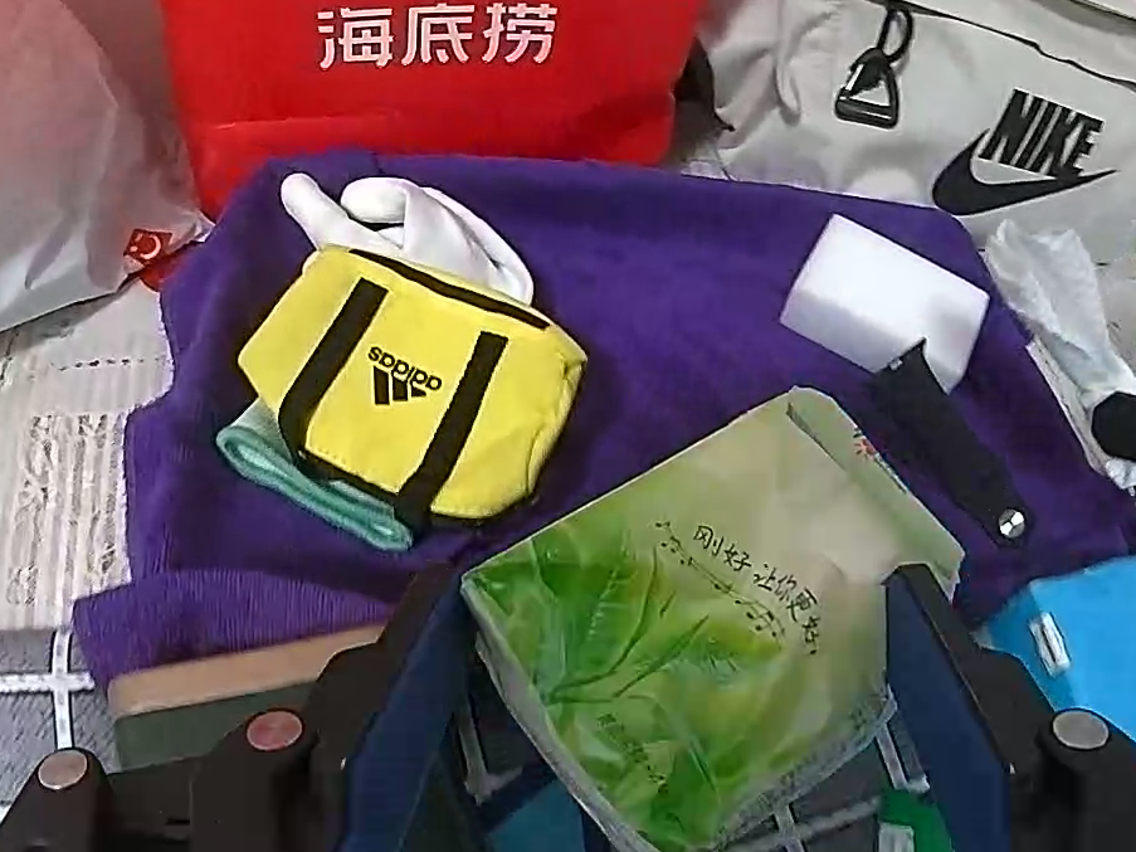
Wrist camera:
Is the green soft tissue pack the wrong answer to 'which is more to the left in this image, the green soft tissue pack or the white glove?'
yes
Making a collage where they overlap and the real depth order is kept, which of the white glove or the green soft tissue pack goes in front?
the green soft tissue pack
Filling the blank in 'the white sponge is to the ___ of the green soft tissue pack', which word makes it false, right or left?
left
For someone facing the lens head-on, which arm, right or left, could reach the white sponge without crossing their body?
left
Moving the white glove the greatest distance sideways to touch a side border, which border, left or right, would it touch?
right
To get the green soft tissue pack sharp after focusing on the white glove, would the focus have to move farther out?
no
